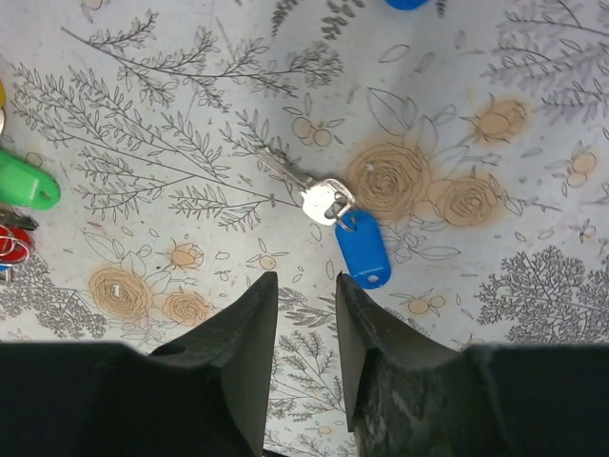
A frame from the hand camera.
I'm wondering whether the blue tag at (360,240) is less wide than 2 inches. yes
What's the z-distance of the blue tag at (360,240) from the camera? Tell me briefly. About 7.5 inches from the camera.
